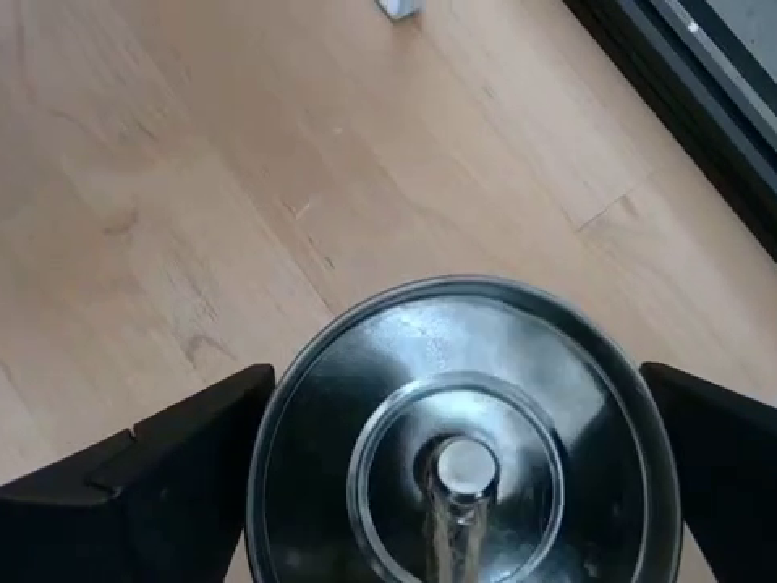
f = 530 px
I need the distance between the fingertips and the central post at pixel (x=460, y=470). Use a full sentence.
The central post at pixel (x=460, y=470) sits 1.4 inches from the gripper's fingertips.
